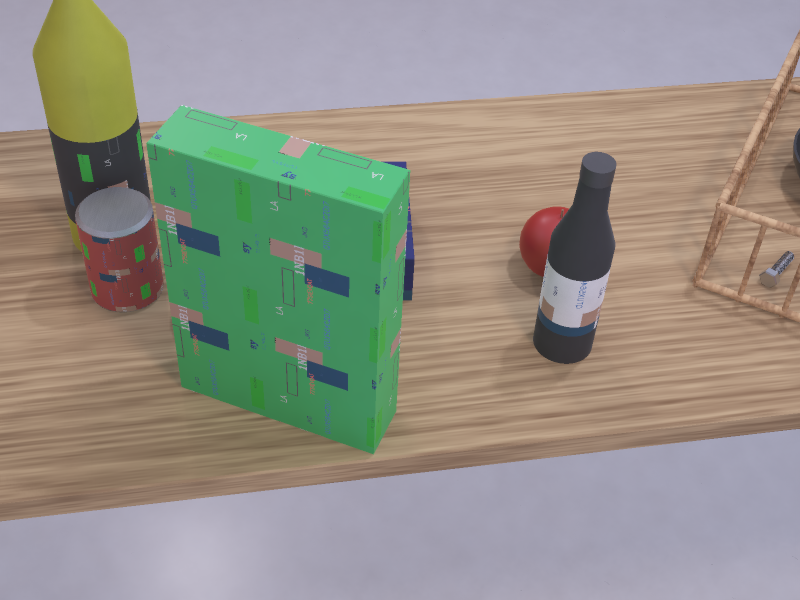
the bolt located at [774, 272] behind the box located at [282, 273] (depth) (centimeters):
28.7
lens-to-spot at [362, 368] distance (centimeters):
99.4
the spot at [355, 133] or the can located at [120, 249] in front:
can located at [120, 249]
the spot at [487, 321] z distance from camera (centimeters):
119.7
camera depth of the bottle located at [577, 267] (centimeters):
106.7
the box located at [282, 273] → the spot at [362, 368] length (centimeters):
11.1
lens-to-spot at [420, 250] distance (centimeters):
126.8
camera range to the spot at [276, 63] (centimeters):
309.2
